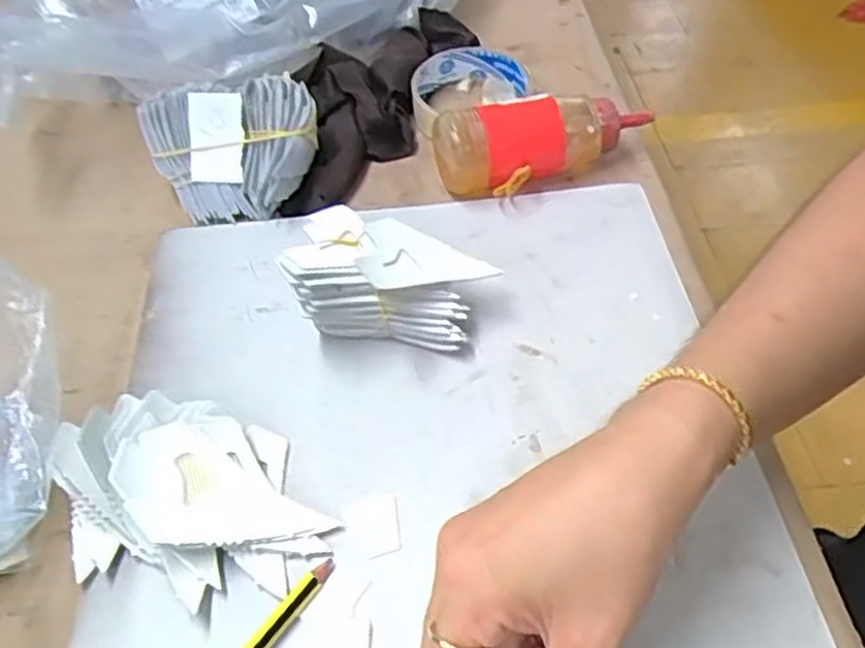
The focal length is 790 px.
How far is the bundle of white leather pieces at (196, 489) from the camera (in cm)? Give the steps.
Opposite edges: (70, 521), (339, 522)
Actual size ≈ 11.9 cm
Apparent size = sqrt((339 - 70)^2 + (522 - 521)^2) = 269 px
Distance from the camera = focal length * actual size / apparent size = 790 * 11.9 / 269 = 34.9 cm
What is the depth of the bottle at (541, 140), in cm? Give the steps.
Opposite edges: (432, 153), (653, 119)
Actual size ≈ 14.3 cm
Apparent size = sqrt((653 - 432)^2 + (153 - 119)^2) = 224 px
Distance from the camera = focal length * actual size / apparent size = 790 * 14.3 / 224 = 50.4 cm
